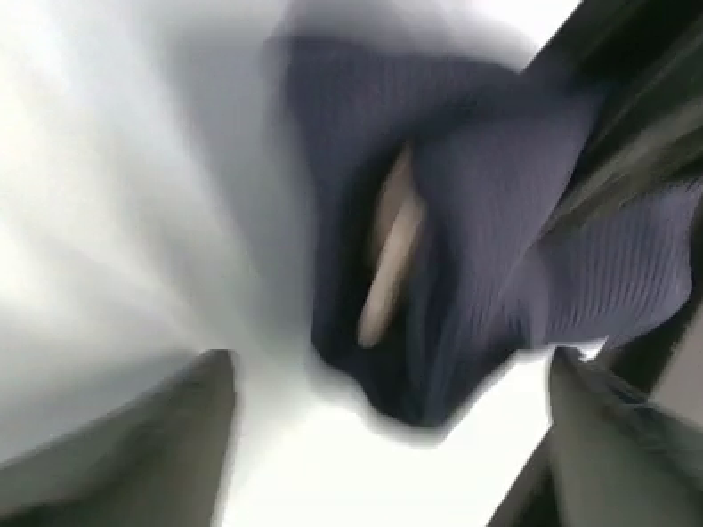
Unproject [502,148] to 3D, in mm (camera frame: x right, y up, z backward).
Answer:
(26, 19, -117)

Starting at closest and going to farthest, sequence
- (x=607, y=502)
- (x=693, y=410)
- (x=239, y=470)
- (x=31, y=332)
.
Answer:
(x=607, y=502) → (x=31, y=332) → (x=239, y=470) → (x=693, y=410)

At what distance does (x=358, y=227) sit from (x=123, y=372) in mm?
59

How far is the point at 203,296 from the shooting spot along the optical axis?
0.160 meters

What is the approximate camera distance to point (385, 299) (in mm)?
141

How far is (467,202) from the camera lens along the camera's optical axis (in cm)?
11.9

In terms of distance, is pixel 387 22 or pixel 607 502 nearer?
pixel 607 502

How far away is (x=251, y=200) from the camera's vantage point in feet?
0.543

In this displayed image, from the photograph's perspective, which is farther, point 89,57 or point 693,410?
point 693,410

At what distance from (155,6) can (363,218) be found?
0.063 metres

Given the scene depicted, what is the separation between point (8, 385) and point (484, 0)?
164 millimetres

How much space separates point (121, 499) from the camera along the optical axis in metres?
0.095

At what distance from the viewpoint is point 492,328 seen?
13.8 centimetres

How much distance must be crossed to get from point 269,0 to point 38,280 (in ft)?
0.267

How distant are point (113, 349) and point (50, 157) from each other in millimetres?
40

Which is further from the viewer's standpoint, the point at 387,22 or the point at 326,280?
the point at 387,22

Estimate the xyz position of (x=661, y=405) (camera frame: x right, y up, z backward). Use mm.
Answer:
(131, -60, -283)

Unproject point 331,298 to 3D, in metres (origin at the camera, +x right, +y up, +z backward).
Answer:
(-0.004, -0.008, -0.154)

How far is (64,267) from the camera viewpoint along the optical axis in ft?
0.463

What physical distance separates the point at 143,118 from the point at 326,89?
0.148ft

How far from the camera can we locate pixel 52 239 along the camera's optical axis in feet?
0.458

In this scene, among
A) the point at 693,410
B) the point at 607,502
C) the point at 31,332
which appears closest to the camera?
the point at 607,502

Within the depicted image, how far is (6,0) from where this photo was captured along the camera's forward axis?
13.3 centimetres
